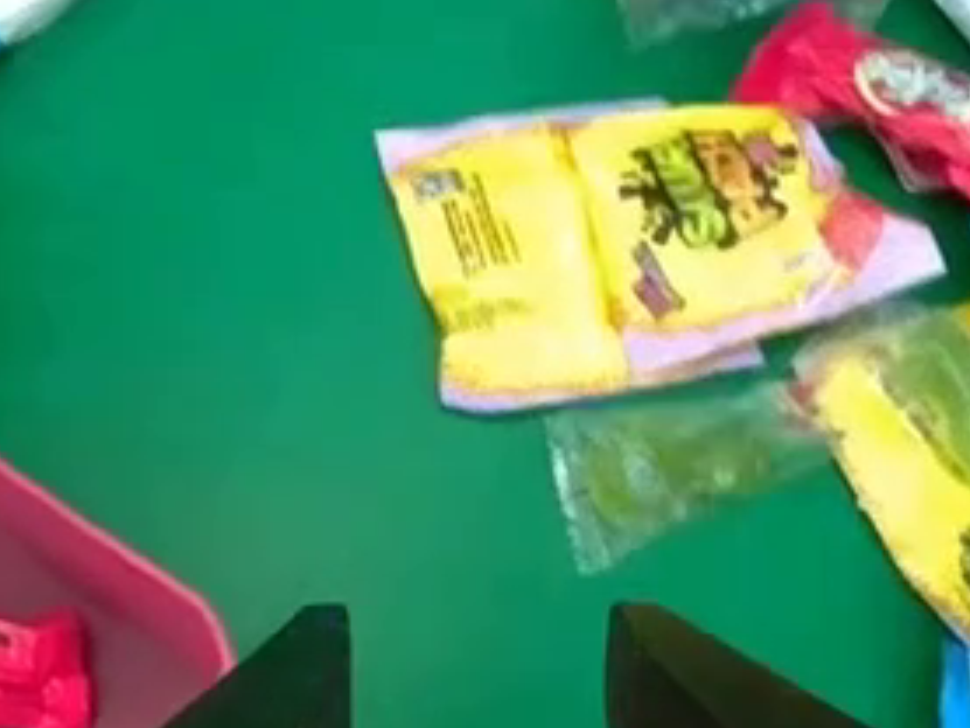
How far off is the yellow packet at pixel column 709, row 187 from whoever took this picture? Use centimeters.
Approx. 27.5 cm.
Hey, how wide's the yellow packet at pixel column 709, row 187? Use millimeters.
Approx. 56 mm.
